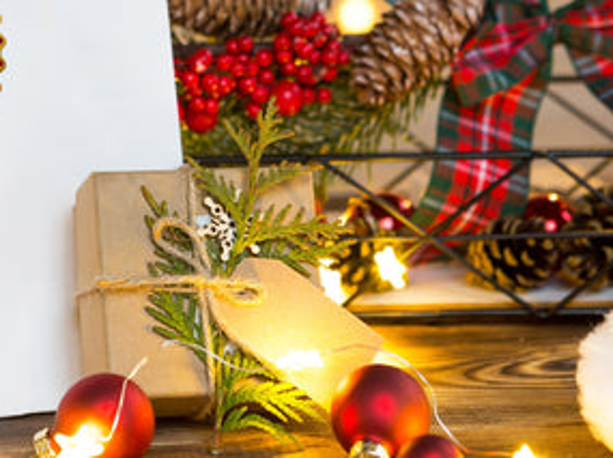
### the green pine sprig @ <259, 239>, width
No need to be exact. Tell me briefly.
Best guess: 0.08 m.

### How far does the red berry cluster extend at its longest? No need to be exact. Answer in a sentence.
I'd put the red berry cluster at 0.09 m.

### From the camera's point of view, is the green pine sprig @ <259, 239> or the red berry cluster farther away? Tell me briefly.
The red berry cluster, I'd say.

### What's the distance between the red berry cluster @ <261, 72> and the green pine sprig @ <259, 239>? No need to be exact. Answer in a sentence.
The distance is about 0.16 m.

